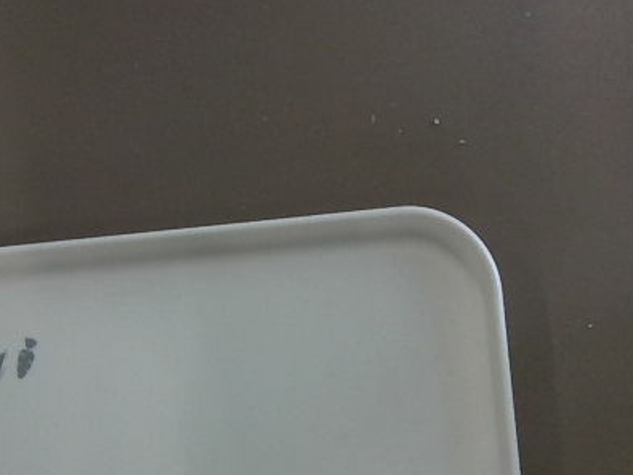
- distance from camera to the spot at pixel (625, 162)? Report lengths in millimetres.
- 275 mm
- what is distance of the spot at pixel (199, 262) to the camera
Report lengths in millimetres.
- 302 mm
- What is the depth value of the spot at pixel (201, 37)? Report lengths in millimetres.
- 312 mm
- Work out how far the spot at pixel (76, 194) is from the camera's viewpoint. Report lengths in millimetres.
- 317 mm
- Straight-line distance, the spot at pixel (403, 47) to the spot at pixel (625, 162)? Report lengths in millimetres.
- 97 mm
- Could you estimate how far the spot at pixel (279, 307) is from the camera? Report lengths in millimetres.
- 295 mm
